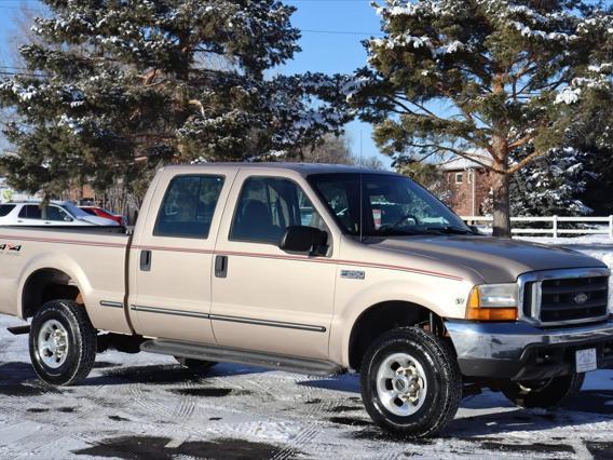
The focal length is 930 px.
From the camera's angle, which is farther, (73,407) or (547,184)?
(547,184)

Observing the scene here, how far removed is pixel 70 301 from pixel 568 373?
4410 millimetres

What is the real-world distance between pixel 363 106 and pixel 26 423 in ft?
78.4

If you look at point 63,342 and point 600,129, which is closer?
point 63,342

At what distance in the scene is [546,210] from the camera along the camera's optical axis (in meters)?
45.4

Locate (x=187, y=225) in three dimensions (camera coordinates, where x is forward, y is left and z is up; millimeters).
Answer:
(7578, 977, 40)

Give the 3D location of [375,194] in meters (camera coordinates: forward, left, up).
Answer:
(7.32, -0.54, 0.28)

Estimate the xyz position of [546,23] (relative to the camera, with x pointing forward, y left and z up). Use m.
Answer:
(26.75, -6.93, 5.97)

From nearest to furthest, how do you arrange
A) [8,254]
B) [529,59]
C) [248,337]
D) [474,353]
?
[474,353], [248,337], [8,254], [529,59]

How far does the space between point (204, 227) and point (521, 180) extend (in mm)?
40415

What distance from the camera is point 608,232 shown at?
41313mm

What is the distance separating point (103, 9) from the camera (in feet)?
102

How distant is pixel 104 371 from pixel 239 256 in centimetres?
273

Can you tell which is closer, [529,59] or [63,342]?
[63,342]

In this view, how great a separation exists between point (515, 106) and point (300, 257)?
68.0 ft

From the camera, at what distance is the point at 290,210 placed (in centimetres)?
713

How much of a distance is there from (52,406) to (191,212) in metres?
1.92

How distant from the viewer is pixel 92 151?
29281mm

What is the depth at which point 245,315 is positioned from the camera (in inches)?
279

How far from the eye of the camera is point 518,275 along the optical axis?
6.10 m

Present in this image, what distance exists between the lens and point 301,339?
22.4 ft

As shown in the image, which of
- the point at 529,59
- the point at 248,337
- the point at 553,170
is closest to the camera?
the point at 248,337

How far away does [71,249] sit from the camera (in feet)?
26.9
